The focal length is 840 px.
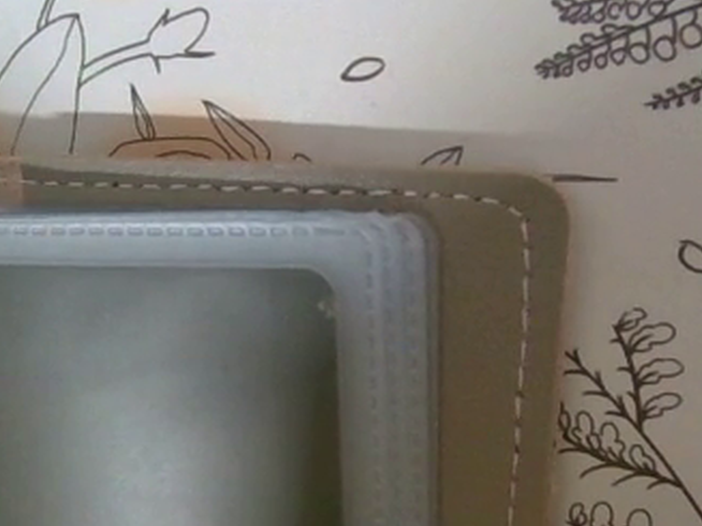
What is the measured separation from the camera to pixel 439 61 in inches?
3.18

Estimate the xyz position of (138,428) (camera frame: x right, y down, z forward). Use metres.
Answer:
(-0.023, 0.018, 0.088)

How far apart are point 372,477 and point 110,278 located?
1.30 inches

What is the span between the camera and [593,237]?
80 mm

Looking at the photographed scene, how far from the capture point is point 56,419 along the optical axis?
0.09 meters

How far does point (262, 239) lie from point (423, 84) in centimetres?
2.1

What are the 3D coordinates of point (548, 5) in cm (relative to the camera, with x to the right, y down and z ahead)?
(1.8, -2.3, 7.7)

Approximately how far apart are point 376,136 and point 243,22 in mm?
18

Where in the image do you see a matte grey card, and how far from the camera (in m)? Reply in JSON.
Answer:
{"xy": [125, 432], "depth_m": 0.088}

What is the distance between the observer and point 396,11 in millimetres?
81

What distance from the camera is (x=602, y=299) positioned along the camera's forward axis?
8.0 centimetres

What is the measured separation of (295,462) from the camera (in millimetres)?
84

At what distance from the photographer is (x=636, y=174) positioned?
0.254 ft

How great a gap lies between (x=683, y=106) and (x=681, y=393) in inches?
1.05

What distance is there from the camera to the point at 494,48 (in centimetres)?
7.9
